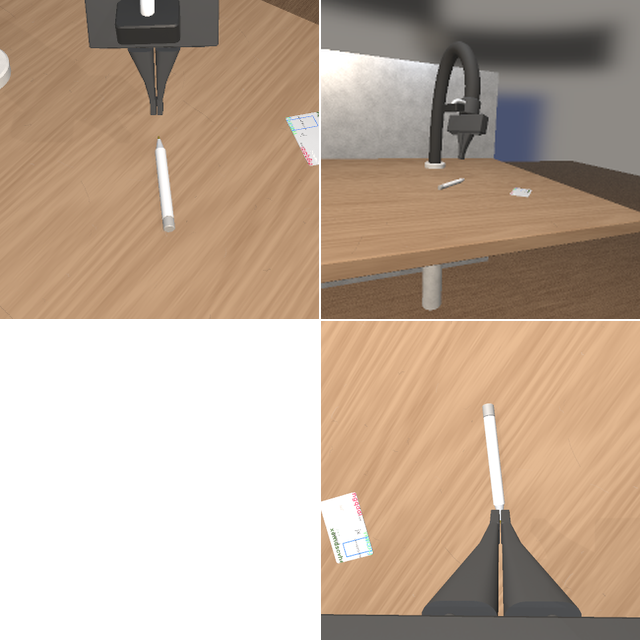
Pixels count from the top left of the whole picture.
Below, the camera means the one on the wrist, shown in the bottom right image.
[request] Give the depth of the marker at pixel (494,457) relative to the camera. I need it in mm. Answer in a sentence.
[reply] In camera coordinates, the marker at pixel (494,457) has a depth of 214mm.
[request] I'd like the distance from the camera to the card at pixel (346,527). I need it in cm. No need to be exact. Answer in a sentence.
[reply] The camera sees the card at pixel (346,527) at a depth of 26cm.
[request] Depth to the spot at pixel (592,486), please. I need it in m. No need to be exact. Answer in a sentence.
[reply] Seen from the camera, the spot at pixel (592,486) lies at a depth of 0.21m.
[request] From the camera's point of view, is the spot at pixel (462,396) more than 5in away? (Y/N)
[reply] Y.
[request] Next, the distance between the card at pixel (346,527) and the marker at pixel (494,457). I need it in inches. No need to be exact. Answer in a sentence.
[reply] The direct distance between the card at pixel (346,527) and the marker at pixel (494,457) works out to 9in.
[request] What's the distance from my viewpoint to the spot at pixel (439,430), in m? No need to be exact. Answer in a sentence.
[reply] The camera is separated from the spot at pixel (439,430) by 0.24m.
